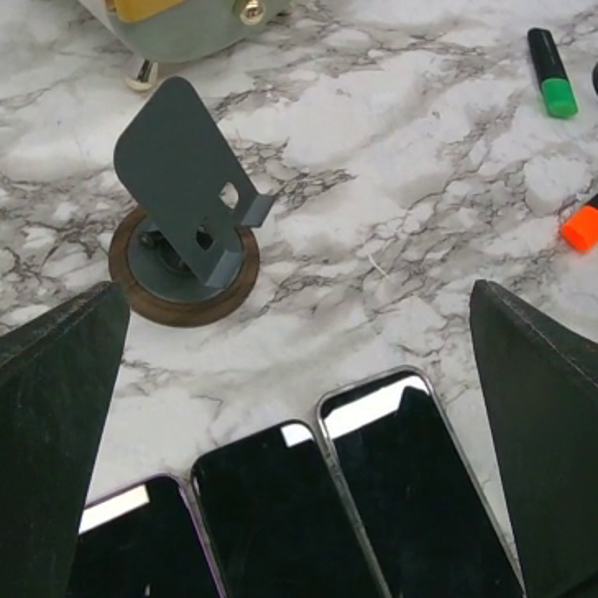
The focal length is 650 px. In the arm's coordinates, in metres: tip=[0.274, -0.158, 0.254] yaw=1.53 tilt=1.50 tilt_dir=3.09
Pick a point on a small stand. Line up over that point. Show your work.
Small stand: at (184, 252)
Spot straight below the gripper: (213, 504)
Gap right in the picture ≈ -0.031 m
Gap up in the picture ≈ 0.108 m
Picture right, in the arm's axes = (cos(yaw), sin(yaw)) = (cos(1.53), sin(1.53)) = (0.041, 0.999)
Picture up, in the arm's axes = (-sin(yaw), cos(yaw)) = (-0.999, 0.041)
Move = gap right × picture right + gap up × picture up = -0.031 × (0.041, 0.999) + 0.108 × (-0.999, 0.041) = (-0.109, -0.027) m
Target = tip + move = (0.274, -0.158) + (-0.109, -0.027) = (0.165, -0.185) m
Distance to move = √((-0.109)² + (-0.027)²) = 0.112 m
Already lined up (within 0.02 m)? 0.112 ≥ 0.02, so no
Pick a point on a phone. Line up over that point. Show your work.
Phone: at (432, 536)
Spot straight below the gripper: (213, 504)
Gap right in the picture ≈ 0.118 m
Gap up in the picture ≈ -0.009 m
Picture right, in the arm's axes = (cos(yaw), sin(yaw)) = (cos(1.53), sin(1.53)) = (0.041, 0.999)
Picture up, in the arm's axes = (-sin(yaw), cos(yaw)) = (-0.999, 0.041)
Move = gap right × picture right + gap up × picture up = 0.118 × (0.041, 0.999) + (-0.009) × (-0.999, 0.041) = (0.014, 0.118) m
Target = tip + move = (0.274, -0.158) + (0.014, 0.118) = (0.288, -0.040) m
Distance to move = √(0.014² + 0.118²) = 0.119 m
Already lined up (within 0.02 m)? 0.119 ≥ 0.02, so no
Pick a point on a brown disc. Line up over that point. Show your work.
Brown disc: at (178, 314)
Spot straight below the gripper: (213, 504)
Gap right in the picture ≈ -0.032 m
Gap up in the picture ≈ 0.106 m
Picture right, in the arm's axes = (cos(yaw), sin(yaw)) = (cos(1.53), sin(1.53)) = (0.041, 0.999)
Picture up, in the arm's axes = (-sin(yaw), cos(yaw)) = (-0.999, 0.041)
Move = gap right × picture right + gap up × picture up = -0.032 × (0.041, 0.999) + 0.106 × (-0.999, 0.041) = (-0.107, -0.028) m
Target = tip + move = (0.274, -0.158) + (-0.107, -0.028) = (0.167, -0.186) m
Distance to move = √((-0.107)² + (-0.028)²) = 0.111 m
Already lined up (within 0.02 m)? 0.111 ≥ 0.02, so no
